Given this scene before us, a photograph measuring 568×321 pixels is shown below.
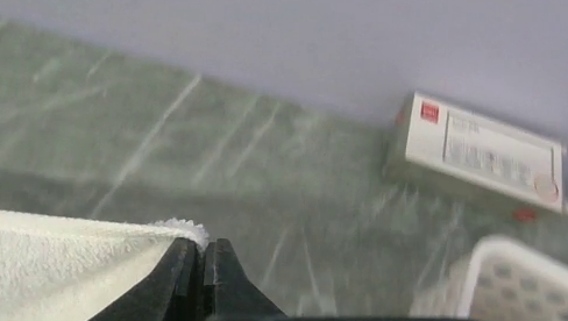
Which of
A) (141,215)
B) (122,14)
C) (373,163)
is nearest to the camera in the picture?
(141,215)

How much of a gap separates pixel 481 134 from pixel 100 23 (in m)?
0.278

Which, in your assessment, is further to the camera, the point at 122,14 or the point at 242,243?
the point at 122,14

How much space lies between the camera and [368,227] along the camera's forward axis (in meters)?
0.348

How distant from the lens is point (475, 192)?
0.355 m

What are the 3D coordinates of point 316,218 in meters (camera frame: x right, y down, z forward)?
(0.020, 0.039, 0.341)

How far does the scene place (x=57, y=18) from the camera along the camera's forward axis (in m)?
0.356

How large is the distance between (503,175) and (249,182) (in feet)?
0.553

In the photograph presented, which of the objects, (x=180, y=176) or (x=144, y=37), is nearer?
(x=180, y=176)

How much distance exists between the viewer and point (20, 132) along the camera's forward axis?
317 millimetres

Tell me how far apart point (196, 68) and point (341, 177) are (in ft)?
0.437

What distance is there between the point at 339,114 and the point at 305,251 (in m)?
0.115

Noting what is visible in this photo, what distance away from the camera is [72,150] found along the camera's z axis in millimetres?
320

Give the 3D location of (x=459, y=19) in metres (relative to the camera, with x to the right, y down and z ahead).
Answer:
(0.100, -0.082, 0.311)

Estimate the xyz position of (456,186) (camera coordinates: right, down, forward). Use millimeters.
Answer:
(115, 18, 355)

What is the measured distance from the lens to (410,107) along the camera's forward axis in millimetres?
367

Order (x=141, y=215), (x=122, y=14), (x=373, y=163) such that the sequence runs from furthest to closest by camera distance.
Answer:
1. (x=373, y=163)
2. (x=122, y=14)
3. (x=141, y=215)

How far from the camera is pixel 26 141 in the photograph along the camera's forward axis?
1.033 ft

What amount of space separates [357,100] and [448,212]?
10.2 centimetres

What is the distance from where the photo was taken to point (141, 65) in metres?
0.367

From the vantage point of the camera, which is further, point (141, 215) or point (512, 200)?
point (512, 200)

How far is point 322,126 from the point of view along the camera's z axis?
0.379 m

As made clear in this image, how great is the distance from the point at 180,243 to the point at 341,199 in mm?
234
